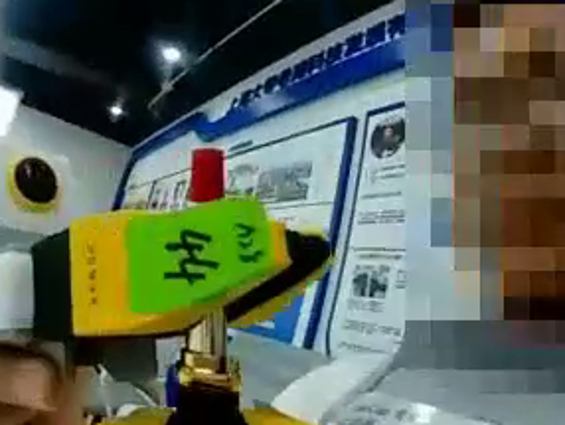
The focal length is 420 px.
(1) In this picture, how far from the camera is the gold collar at column 202, row 360 in feet? Number only.
Solution: 0.3
(2) how far apart the point at column 376, row 62 and the gold collar at column 202, row 360
[feet] Number only.
Solution: 6.6
(3) dist the point at column 111, row 125 to the point at column 30, row 62 in feet? Number only.
Solution: 4.5
(4) Let me know the depth of the point at column 220, row 131. [feet] Number only.
Solution: 10.0
